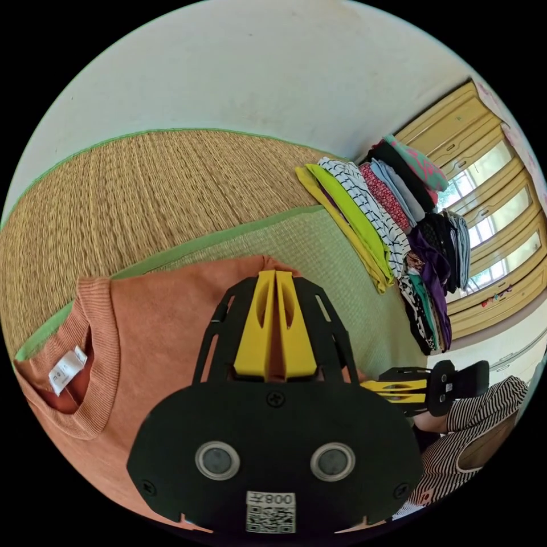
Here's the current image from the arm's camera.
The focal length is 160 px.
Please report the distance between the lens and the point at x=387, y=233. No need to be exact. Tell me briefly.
347 mm.

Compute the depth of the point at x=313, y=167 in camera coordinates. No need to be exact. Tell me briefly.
358 mm.

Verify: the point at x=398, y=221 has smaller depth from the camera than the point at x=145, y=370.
No.

